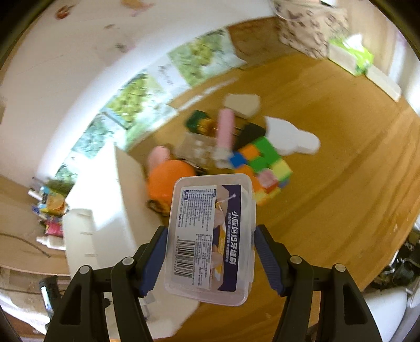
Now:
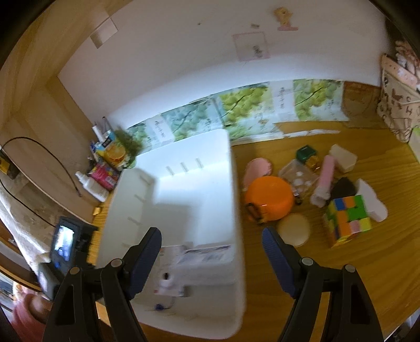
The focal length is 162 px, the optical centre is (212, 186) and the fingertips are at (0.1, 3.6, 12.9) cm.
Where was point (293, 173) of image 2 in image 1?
[192, 146]
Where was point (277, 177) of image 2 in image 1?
[173, 159]
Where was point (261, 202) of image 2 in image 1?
[159, 194]
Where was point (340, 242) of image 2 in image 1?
[263, 198]
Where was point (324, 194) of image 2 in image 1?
[225, 154]
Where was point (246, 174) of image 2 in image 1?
[150, 167]
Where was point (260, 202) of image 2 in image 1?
[157, 195]
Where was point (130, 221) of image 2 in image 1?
[87, 257]
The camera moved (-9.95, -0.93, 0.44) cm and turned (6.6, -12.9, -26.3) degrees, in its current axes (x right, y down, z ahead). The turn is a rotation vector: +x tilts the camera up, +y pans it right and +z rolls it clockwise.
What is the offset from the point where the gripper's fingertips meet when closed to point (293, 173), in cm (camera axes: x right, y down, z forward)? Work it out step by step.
In image 1: (192, 146)
Lens distortion: too large to triangulate
Estimated depth ≈ 26.9 cm
Right of the camera ≈ 14.7 cm
Down from the camera ≈ -2.3 cm
From the fingertips = (right, down, depth) - fingertips = (14.7, -2.3, 26.9) - (0.1, 3.6, 12.9) = (14.6, -5.9, 14.0) cm
Would the fingertips close on that exact spot? no
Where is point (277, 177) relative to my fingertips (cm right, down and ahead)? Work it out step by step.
In image 1: (173, 159)
Lens distortion: too large to triangulate
Estimated depth ≈ 25.1 cm
Right of the camera ≈ 10.7 cm
Down from the camera ≈ -1.4 cm
From the fingertips = (right, down, depth) - fingertips = (10.7, -1.4, 25.1) - (0.1, 3.6, 12.9) = (10.6, -5.0, 12.2) cm
Would the fingertips close on that exact spot? no
